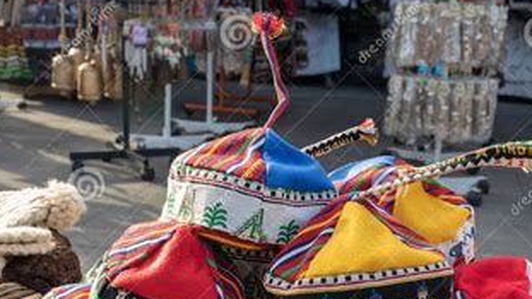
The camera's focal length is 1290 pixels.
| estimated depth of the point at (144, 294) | 1.37 m |
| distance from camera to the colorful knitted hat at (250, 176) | 1.40 m |
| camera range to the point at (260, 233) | 1.40 m |
